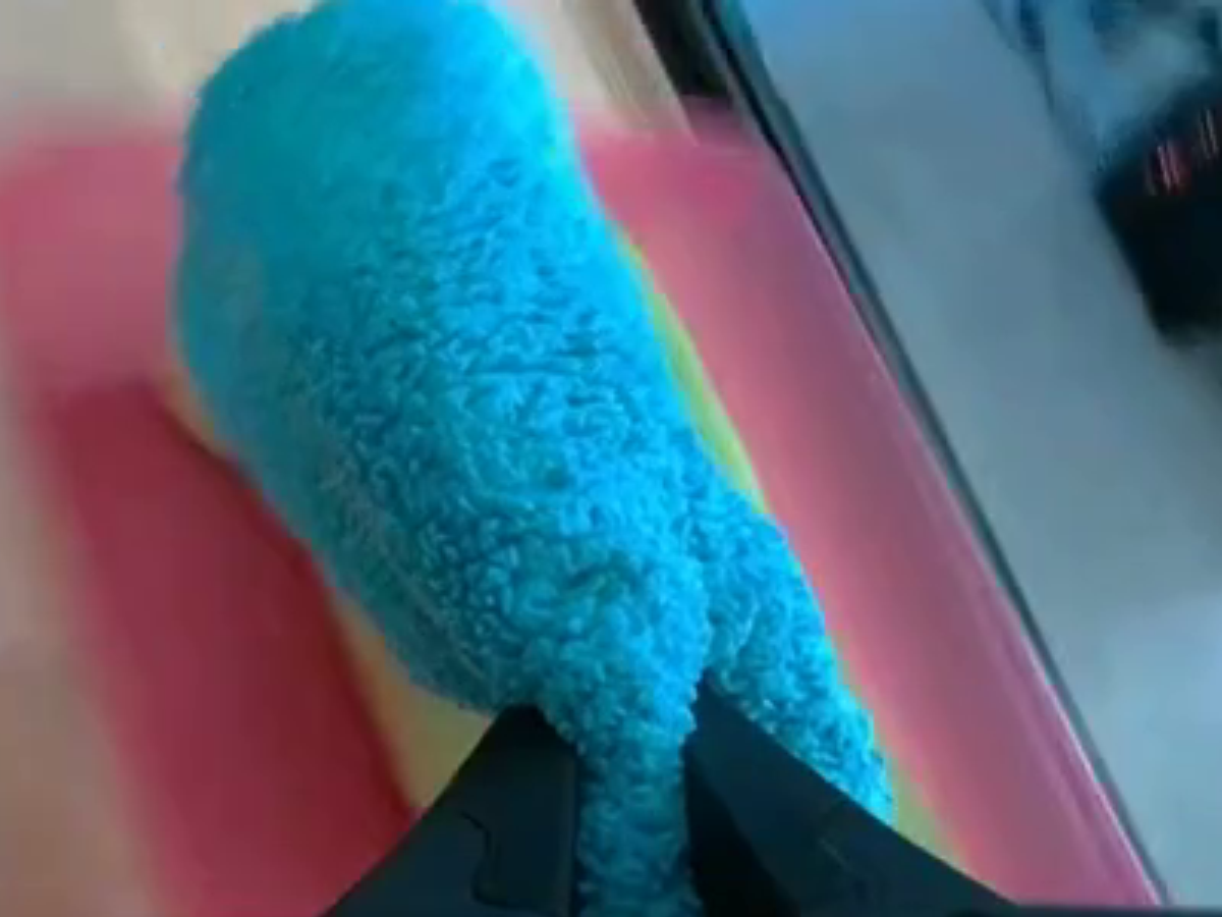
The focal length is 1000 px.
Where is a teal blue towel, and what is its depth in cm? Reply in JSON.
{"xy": [423, 349], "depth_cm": 10.4}
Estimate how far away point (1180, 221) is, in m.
2.147
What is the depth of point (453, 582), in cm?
9.7
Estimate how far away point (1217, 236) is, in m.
2.092
